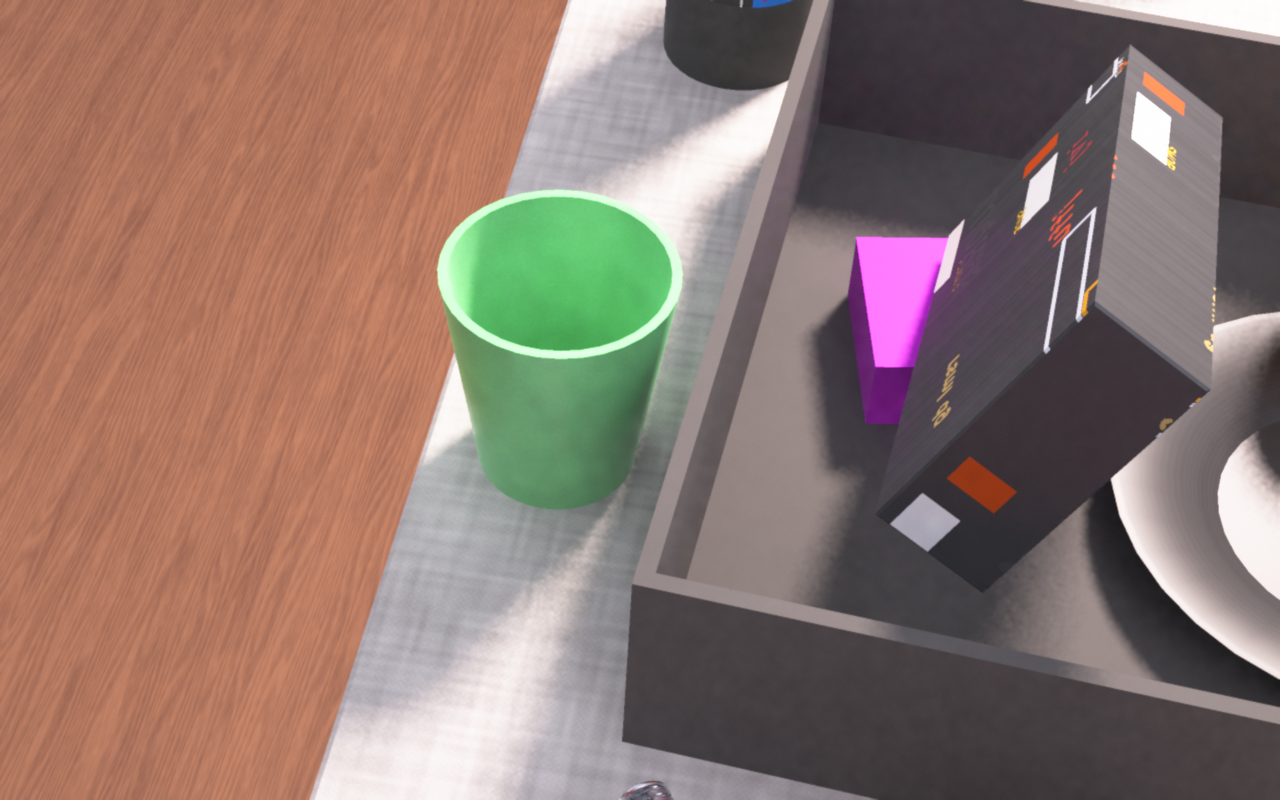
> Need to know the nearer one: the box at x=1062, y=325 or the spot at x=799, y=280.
The box at x=1062, y=325.
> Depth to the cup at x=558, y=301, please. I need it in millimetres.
691 mm.
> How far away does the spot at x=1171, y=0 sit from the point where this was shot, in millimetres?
888 mm.
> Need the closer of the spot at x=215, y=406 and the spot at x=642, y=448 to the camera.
The spot at x=642, y=448.
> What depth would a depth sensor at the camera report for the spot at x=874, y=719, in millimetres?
586 mm.
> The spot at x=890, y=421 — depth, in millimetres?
710 mm.
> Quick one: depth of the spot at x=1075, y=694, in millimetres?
557 mm.
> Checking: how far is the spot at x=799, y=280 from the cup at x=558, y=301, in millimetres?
108 mm.
